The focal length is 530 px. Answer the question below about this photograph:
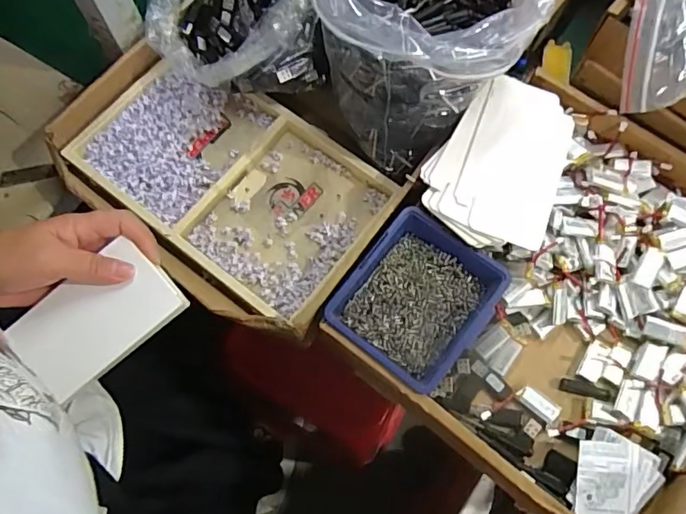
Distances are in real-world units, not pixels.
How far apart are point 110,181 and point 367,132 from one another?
0.935 ft

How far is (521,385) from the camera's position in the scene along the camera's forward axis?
1.694ft

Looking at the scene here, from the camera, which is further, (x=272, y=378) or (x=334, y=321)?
(x=272, y=378)

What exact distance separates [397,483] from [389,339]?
0.876 m

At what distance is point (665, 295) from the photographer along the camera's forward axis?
0.519 m

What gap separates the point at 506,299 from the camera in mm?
508

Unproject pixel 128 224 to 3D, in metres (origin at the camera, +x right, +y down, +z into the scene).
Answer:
(-0.160, -0.025, 0.392)

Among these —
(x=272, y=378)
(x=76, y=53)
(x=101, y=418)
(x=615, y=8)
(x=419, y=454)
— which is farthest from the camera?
(x=419, y=454)

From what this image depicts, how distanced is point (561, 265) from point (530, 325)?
0.222ft

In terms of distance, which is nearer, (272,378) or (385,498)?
(272,378)

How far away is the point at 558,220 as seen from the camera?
0.525 meters

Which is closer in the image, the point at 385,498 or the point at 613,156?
the point at 613,156

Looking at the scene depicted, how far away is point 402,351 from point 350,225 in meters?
0.154

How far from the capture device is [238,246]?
558mm

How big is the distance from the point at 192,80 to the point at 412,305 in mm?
362

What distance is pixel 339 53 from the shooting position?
49.6 cm

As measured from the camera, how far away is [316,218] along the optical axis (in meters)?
0.570

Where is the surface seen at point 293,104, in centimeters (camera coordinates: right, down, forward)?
(-5.9, -18.0, 62.2)

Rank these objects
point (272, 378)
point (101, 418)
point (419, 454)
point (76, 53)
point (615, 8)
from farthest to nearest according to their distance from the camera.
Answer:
point (419, 454) > point (272, 378) > point (76, 53) > point (615, 8) > point (101, 418)

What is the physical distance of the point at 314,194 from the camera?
58.2 cm

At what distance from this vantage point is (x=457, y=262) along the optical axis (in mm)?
515

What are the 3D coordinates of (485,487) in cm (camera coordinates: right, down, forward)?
(22.4, 36.4, 83.0)

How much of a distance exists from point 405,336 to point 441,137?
0.675 ft
